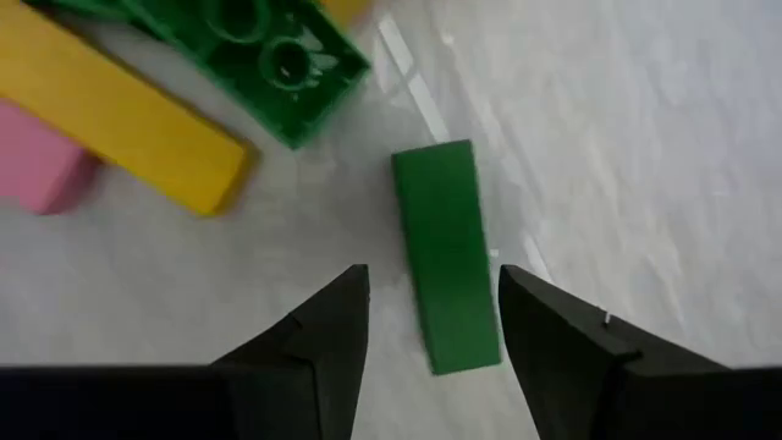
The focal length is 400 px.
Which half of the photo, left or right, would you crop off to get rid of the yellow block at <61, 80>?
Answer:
left
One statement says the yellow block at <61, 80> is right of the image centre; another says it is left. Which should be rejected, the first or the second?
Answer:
the first
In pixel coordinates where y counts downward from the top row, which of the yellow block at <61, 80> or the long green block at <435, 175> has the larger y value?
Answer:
the long green block
